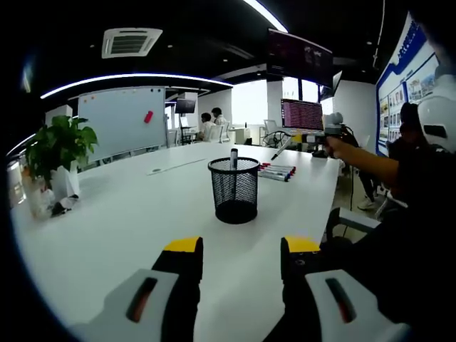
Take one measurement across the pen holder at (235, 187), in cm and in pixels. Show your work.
True size ≈ 7.5 cm
Opposite edges: (213, 190), (257, 190)
Size in pixels = 257 − 213 = 44 px
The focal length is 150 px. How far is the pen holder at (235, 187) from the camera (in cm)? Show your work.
Depth = focal length × true size ÷ size in pixels = 150 × 7.5 ÷ 44 = 25.6 cm
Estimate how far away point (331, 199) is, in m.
0.316
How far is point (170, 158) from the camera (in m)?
0.775
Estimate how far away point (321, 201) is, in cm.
30.8
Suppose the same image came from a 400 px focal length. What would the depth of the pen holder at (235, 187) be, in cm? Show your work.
Depth = focal length × true size ÷ size in pixels = 400 × 7.5 ÷ 44 = 68.2 cm
